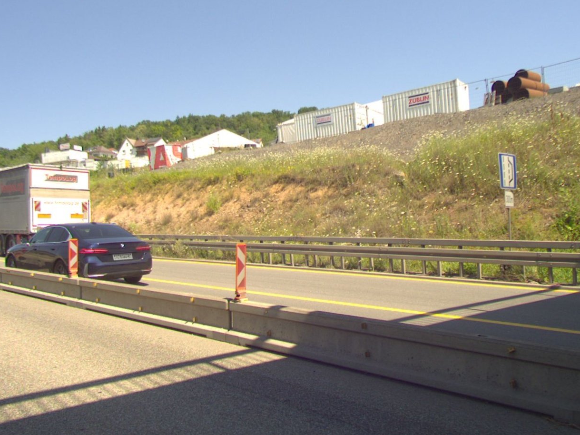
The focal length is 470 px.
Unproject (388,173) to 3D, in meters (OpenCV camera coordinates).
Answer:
(4.41, -1.87, 21.09)

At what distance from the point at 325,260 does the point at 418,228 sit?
10.7ft

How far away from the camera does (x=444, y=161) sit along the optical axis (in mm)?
19046

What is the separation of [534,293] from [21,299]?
1011 centimetres

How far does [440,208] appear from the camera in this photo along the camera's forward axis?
17.4 meters

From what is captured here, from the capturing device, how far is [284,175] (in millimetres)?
25125

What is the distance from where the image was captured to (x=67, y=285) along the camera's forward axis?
879 centimetres

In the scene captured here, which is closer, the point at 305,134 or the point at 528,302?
the point at 528,302

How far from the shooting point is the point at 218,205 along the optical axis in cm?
2679

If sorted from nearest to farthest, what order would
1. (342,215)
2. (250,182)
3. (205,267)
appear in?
(205,267)
(342,215)
(250,182)

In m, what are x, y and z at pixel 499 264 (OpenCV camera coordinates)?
(4.93, 1.07, 11.15)

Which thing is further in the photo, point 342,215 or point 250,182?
point 250,182

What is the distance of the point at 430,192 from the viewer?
18441mm

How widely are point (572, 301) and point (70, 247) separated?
8.98 metres

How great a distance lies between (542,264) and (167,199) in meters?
26.3

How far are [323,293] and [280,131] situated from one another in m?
39.4

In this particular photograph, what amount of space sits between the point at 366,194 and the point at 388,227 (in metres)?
2.16

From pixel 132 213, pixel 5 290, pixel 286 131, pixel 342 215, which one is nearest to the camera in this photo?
pixel 5 290

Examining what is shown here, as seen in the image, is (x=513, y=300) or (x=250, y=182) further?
(x=250, y=182)

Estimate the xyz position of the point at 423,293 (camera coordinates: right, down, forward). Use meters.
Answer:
(2.60, 1.44, 9.25)

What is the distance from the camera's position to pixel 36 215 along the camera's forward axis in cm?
1931

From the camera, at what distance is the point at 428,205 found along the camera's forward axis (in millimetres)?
17690

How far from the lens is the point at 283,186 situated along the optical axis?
24638 mm
